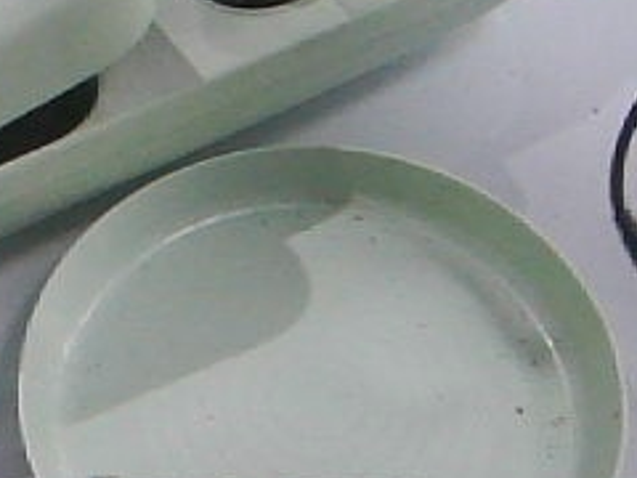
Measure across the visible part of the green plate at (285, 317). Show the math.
Physical size ≈ 18.5 cm
Opposite edges: (44, 293), (623, 428)
Apparent size = √((623 - 44)² + (428 - 293)²) = 595 px
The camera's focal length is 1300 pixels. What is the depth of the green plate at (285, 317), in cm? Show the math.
Distance from the camera = focal length × physical size / apparent size = 1300 × 18.5 / 595 = 40.4 cm
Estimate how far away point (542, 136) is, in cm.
49.0
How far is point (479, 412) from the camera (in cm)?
41.1
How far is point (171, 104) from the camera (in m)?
0.418
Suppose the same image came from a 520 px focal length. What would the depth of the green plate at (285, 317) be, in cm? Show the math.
Distance from the camera = focal length × physical size / apparent size = 520 × 18.5 / 595 = 16.2 cm
